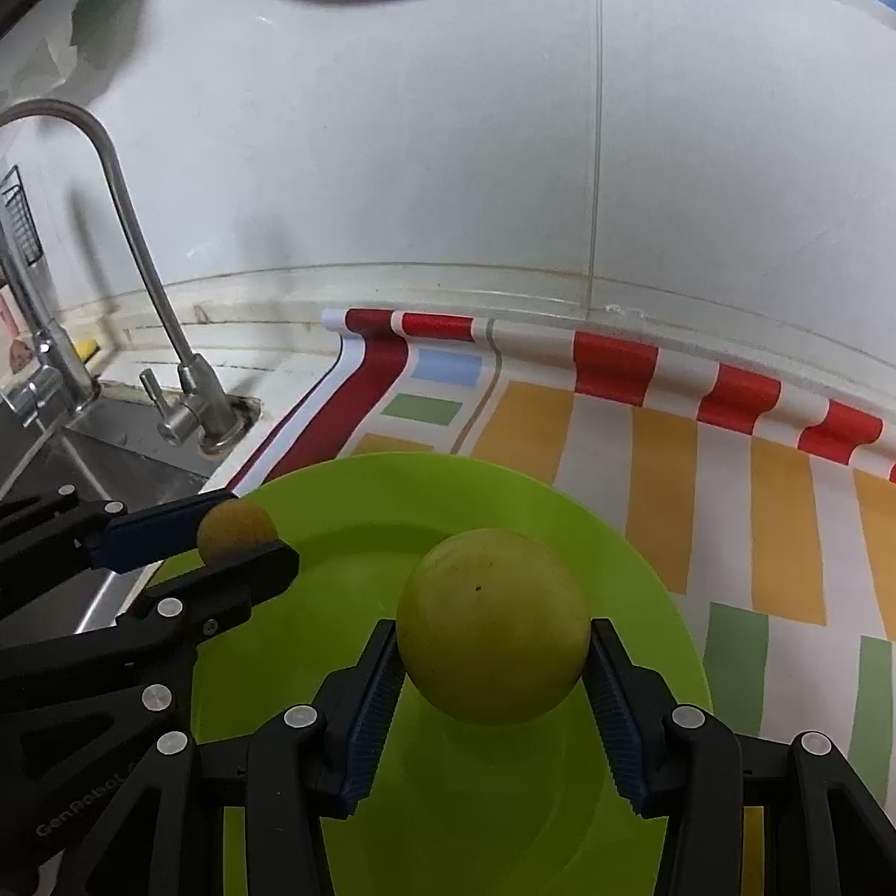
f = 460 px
Query: If the gripper drifted off the brown fruit at (231,525) and ended up over the large yellow-green round fruit at (494,624), which way did it drift, right or left?
Result: right
Query: If the brown fruit at (231,525) slid sideways at a constant speed, which way, left or right, would get it out of the photo sooner?
Result: left
